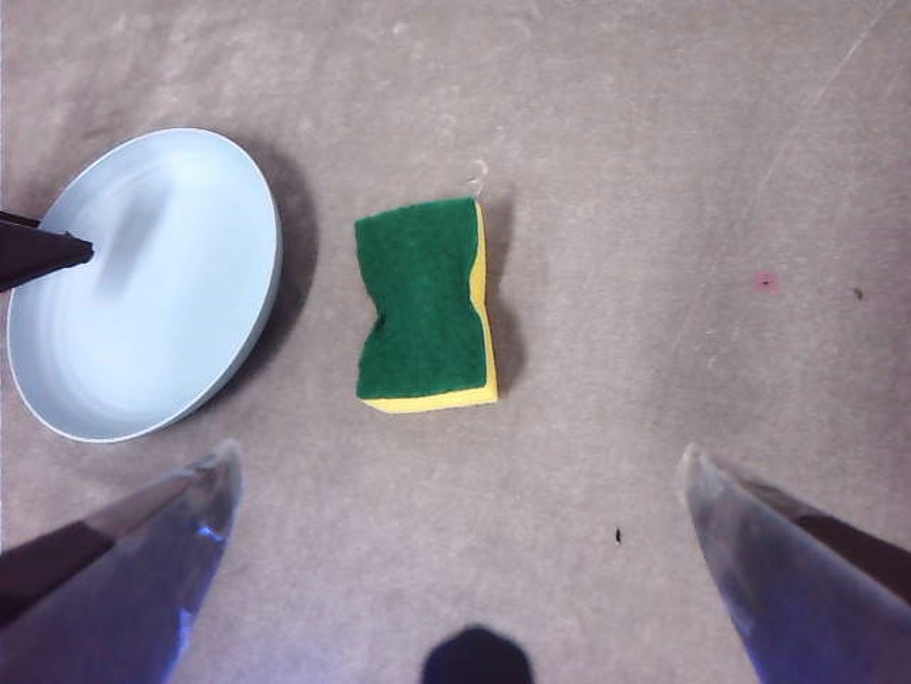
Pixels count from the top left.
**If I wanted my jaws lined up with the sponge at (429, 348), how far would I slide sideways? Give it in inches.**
Close to 0.7 in to the left.

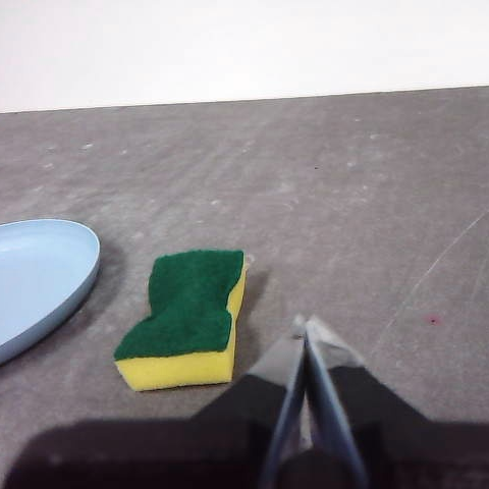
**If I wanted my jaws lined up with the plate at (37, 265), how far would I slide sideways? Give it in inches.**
Close to 9.4 in to the left.

